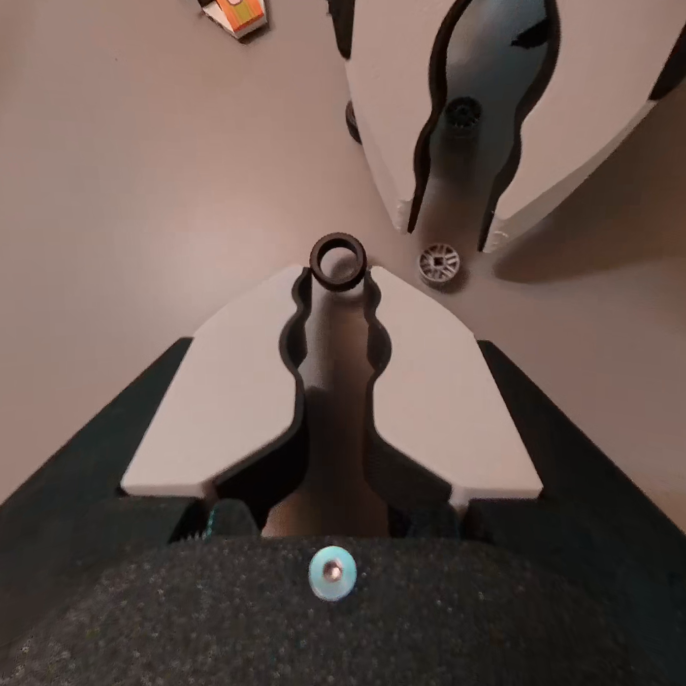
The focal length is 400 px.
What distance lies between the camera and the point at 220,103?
0.17m

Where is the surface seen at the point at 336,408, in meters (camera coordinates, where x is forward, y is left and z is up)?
(0.151, 0.003, -0.022)

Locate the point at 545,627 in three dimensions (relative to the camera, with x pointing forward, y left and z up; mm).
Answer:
(49, -23, -31)

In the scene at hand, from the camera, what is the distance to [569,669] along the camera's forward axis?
1.84 inches

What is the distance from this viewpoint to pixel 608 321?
0.14m

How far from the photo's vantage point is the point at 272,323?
0.10m

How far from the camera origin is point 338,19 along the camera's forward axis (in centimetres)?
8.9

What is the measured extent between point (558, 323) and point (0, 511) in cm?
21.2

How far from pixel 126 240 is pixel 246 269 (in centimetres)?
6.0

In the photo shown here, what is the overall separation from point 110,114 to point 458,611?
0.758 ft

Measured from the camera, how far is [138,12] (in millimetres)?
184

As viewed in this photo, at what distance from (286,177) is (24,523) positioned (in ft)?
0.47

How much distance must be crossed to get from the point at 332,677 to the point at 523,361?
120 mm

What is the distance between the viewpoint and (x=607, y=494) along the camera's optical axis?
2.61 inches

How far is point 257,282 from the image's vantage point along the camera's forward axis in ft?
0.53

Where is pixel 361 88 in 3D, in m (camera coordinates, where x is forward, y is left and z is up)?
(0.099, -0.005, 0.069)

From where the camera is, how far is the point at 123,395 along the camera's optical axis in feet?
0.26

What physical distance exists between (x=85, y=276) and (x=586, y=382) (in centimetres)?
20.5
